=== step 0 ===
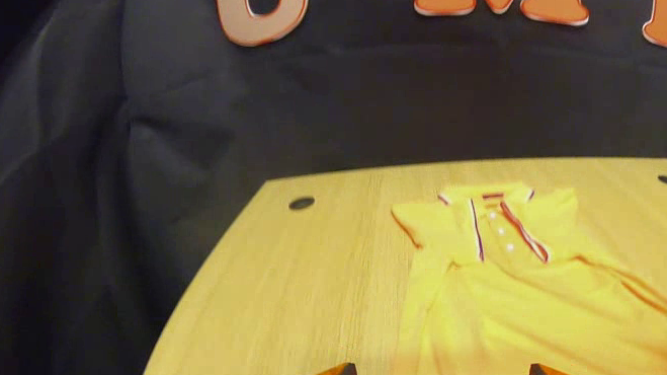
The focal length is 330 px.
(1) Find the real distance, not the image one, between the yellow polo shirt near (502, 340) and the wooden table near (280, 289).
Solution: 30.8cm
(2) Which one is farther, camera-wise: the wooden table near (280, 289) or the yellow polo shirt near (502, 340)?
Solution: the wooden table
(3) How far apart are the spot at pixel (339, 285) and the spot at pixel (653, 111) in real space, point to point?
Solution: 86.3cm
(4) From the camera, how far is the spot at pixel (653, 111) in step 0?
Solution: 49.5cm
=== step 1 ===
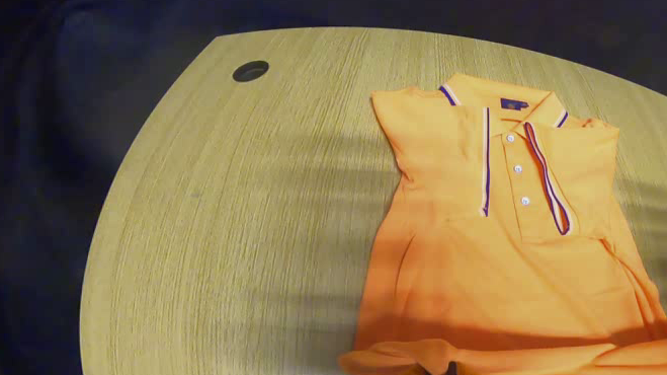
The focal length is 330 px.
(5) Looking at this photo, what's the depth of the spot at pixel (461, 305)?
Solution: 24.8cm
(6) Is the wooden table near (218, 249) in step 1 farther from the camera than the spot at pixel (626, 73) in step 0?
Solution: no
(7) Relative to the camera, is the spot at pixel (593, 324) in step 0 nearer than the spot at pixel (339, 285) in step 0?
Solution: yes
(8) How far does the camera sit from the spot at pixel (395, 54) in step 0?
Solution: 61.6cm
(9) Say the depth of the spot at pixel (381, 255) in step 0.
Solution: 45.9cm
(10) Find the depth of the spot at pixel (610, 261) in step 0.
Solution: 30.8cm
